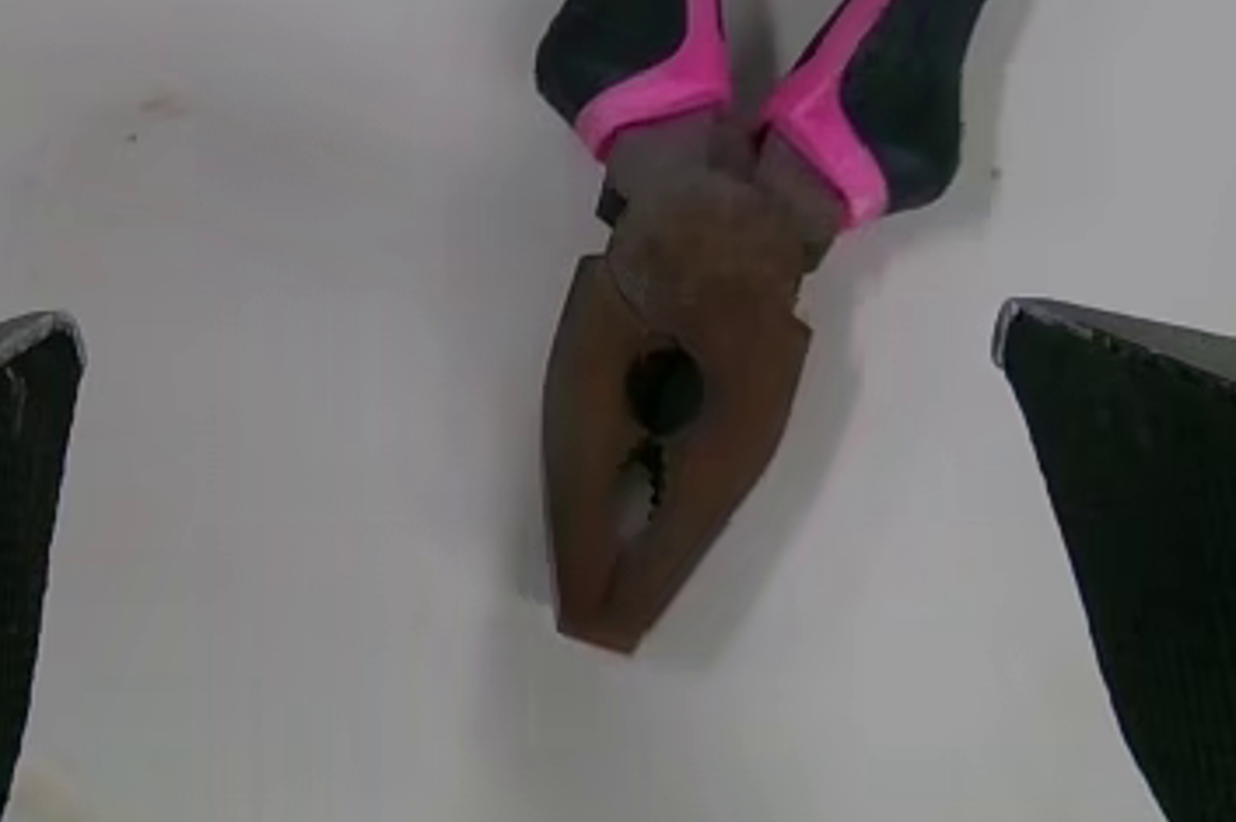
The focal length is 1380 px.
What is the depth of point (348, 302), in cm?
16.7
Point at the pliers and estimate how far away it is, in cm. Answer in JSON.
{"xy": [677, 355], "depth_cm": 15.2}
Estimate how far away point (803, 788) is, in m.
0.142
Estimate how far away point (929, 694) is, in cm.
14.5
